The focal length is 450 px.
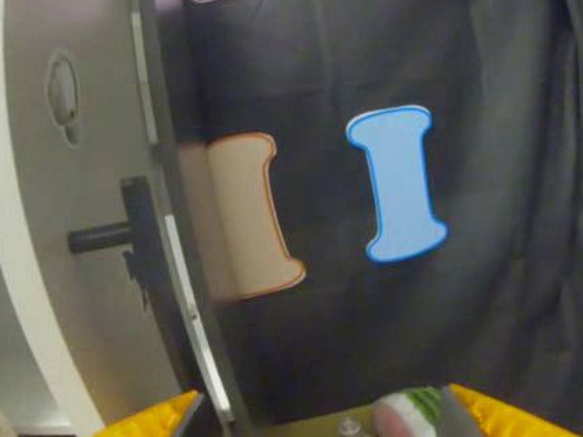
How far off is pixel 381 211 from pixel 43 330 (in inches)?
26.89

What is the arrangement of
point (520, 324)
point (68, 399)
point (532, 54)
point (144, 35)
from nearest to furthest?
point (68, 399) → point (144, 35) → point (532, 54) → point (520, 324)

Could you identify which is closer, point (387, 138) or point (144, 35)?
point (144, 35)

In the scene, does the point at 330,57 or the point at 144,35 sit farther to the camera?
the point at 330,57

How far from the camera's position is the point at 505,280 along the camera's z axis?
801 mm

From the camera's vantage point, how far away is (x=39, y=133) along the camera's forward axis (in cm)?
13.6

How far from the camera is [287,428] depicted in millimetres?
788

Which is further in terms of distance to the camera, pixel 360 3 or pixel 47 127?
pixel 360 3

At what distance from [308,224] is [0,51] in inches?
26.10

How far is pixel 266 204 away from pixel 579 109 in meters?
0.62

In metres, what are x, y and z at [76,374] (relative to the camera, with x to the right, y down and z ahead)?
(-0.071, 0.057, 0.124)

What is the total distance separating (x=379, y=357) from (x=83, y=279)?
0.77 metres

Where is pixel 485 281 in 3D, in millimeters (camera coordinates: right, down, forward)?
(379, 142, 796)

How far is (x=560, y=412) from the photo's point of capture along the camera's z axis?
32.86 inches

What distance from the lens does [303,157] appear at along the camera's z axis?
0.74m

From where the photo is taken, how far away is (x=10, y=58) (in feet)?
0.38

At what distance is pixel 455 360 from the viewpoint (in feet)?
2.76

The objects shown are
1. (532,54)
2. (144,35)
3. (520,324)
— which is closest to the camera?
(144,35)

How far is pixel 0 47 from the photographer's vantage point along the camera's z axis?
10.9 cm

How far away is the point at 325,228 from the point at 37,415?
0.56 metres

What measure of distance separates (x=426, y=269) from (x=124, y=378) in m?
0.70

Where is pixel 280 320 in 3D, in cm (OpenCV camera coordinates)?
(-2.1, 21.0, 78.0)

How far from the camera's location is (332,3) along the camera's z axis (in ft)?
2.29
